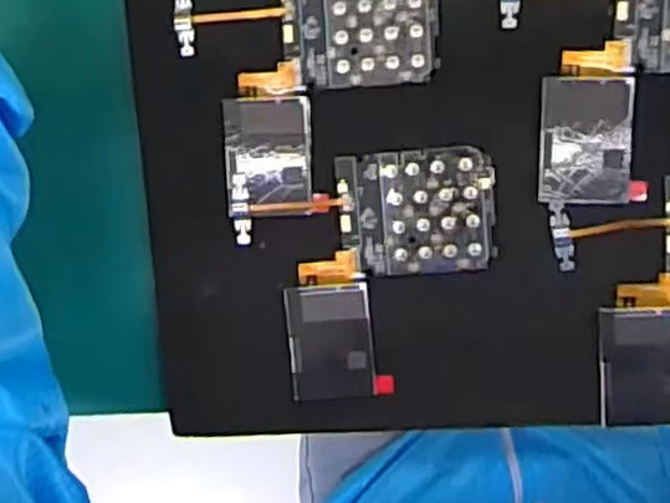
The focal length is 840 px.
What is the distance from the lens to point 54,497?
0.35 m

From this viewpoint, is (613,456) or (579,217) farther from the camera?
(613,456)

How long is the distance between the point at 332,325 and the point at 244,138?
0.353ft

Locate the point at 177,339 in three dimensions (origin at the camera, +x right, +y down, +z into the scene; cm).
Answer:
(-8.6, 4.8, 45.8)

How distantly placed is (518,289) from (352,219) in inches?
3.62

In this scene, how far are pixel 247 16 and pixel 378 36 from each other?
68 millimetres

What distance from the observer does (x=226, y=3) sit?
43.2 centimetres

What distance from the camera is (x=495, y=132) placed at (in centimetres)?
42.4

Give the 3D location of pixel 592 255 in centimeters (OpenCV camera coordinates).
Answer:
(12.9, 0.2, 42.6)

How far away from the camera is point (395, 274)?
43.7 centimetres

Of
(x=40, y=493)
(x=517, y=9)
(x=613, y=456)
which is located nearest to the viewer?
(x=40, y=493)

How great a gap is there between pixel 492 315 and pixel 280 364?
11.4 cm

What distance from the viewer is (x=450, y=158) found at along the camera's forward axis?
0.43m

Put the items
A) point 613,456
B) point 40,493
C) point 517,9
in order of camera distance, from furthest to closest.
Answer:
1. point 613,456
2. point 517,9
3. point 40,493

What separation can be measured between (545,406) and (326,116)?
0.609 feet

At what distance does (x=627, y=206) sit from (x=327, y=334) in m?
0.17

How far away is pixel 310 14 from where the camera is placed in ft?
1.40

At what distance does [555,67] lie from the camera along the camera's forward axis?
0.42 metres

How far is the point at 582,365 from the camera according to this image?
0.43 meters

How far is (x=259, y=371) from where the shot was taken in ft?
1.48

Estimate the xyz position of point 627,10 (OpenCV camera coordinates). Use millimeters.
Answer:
(141, -116, 410)

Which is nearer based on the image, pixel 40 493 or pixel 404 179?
pixel 40 493
